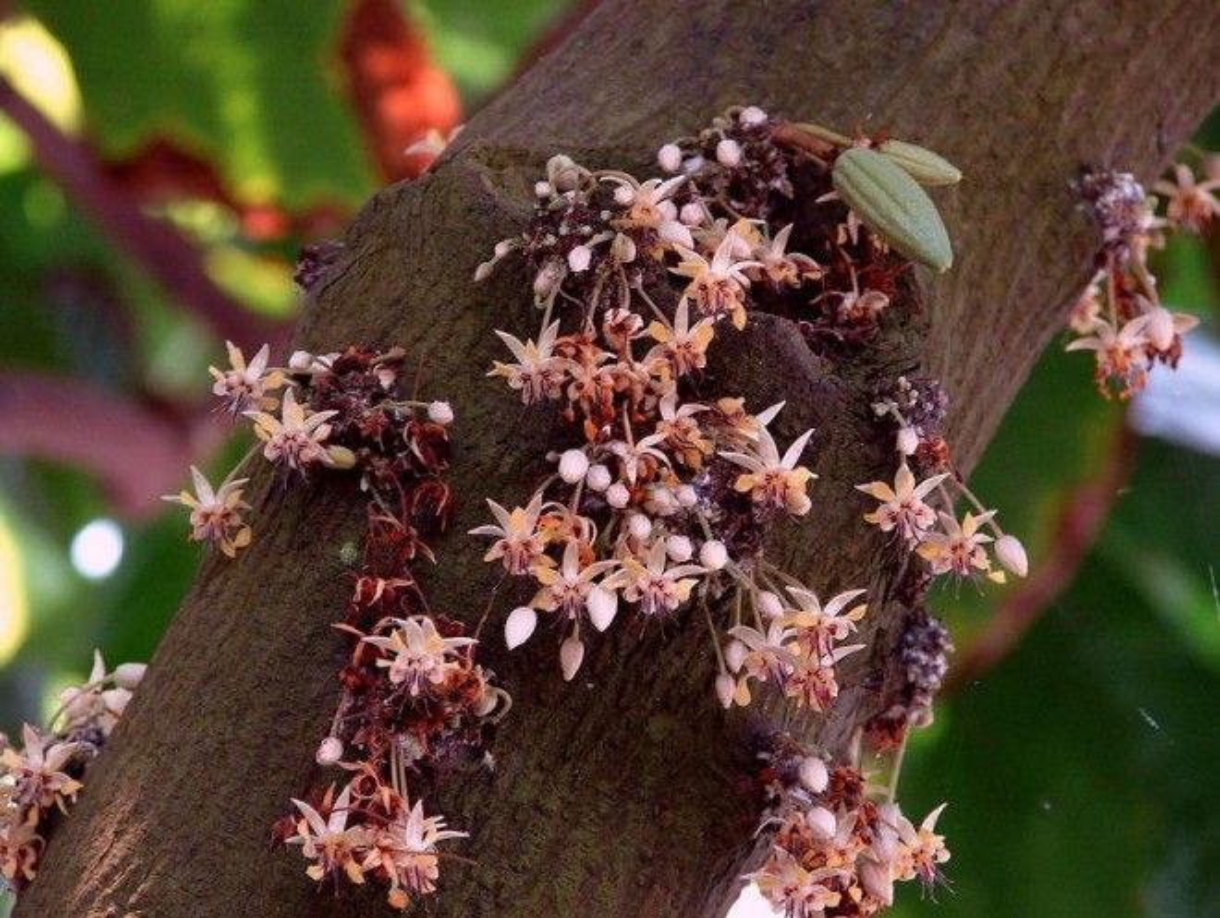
Input: Checking: how far is the small green cacao pod at pixel (x=893, y=205) from my camera right now?
A: 0.355 m
B: 0.184 m
Output: A
Input: Depth of the pink flower at pixel (x=215, y=512) from the viewer?
A: 0.355 m
B: 0.083 m
C: 0.219 m
D: 0.135 m
Output: A
Input: the camera and the flower cluster at pixel (x=651, y=412) more than 0.59 m apart?
A: No
B: Yes
Output: A
Input: Find the real distance, not the image one, between the small green cacao pod at pixel (x=893, y=205) and the flower cluster at pixel (x=651, y=412).
A: 0.045 m
B: 0.025 m
Output: A
